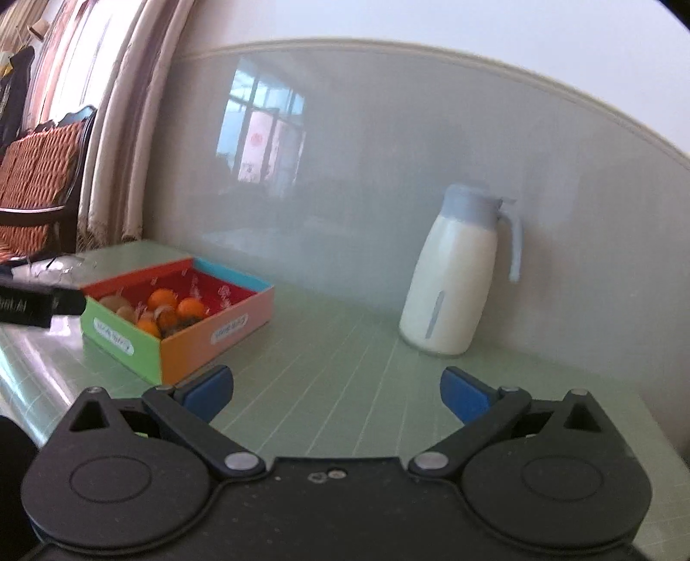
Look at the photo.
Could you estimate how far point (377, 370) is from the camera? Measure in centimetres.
42.6 cm
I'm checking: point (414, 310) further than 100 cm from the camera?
no
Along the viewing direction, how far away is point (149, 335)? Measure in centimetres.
25.8 cm
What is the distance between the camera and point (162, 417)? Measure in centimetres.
6.8 cm
